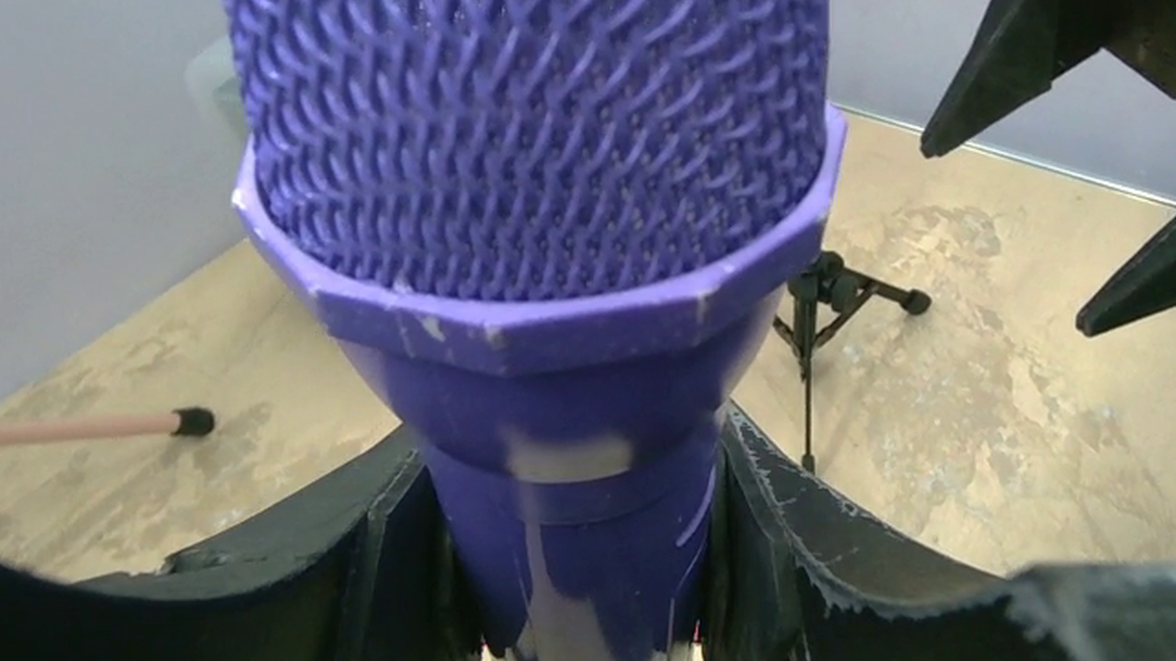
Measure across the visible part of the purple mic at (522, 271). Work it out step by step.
Actual size ≈ 4.4 cm
Edges: (279, 271), (797, 271)
Size in pixels = 797 - 279 = 518 px
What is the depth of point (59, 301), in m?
0.596
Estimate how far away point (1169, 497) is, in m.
0.425
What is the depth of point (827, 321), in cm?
53.6
